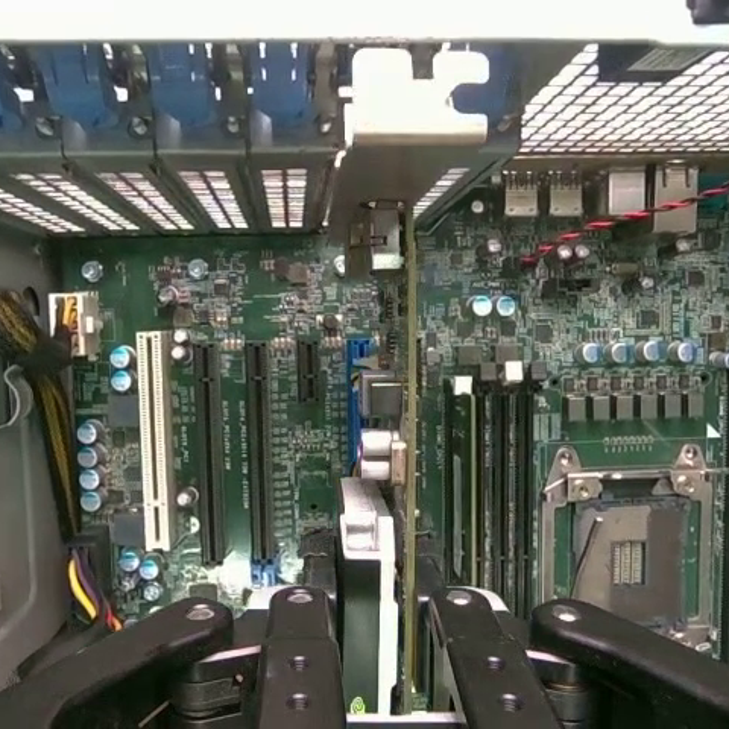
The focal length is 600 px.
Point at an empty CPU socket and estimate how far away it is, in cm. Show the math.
Position in the image: (629, 556)
Edges: (541, 542), (711, 542)
Span in pixels = 711 - 541 = 170 px
Actual span ≈ 7.7 cm
Distance = focal length * actual span / span in pixels = 600 * 7.7 / 170 = 27.2 cm
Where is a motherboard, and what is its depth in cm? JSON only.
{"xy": [227, 304], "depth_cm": 24.1}
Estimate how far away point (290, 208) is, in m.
0.196
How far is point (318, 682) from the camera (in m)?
0.079
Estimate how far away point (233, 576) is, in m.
0.247
